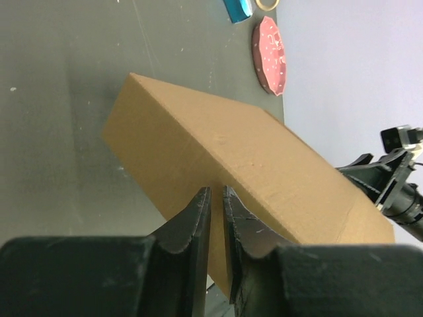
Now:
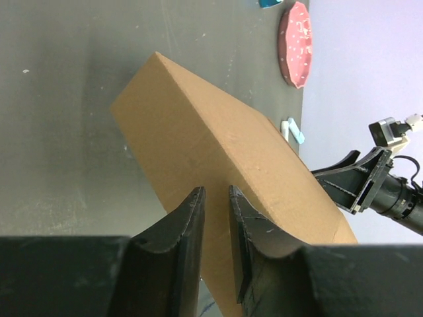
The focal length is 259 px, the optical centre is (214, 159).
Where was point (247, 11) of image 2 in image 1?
[220, 27]
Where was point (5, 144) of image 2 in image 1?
out of view
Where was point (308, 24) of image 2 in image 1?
[279, 36]
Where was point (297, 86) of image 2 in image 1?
[276, 94]
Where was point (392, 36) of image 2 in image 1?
[357, 40]
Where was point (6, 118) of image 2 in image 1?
out of view
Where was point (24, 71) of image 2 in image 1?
[11, 89]
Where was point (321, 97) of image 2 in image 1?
[300, 103]
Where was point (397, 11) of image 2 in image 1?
[357, 18]
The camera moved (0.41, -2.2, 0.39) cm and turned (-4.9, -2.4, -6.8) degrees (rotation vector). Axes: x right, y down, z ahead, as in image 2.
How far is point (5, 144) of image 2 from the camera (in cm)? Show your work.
In image 1: out of view, so can't triangulate
Estimated depth ≈ 19.0 cm
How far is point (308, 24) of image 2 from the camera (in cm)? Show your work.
In image 1: (279, 36)
Lens distortion: small
With the camera's turn undone = (279, 36) rotated by (4.9, 2.4, 6.8) degrees = (310, 16)
Parallax in y = 16 - 24 = -8 px, too small to triangulate
Estimated depth ≈ 66.3 cm
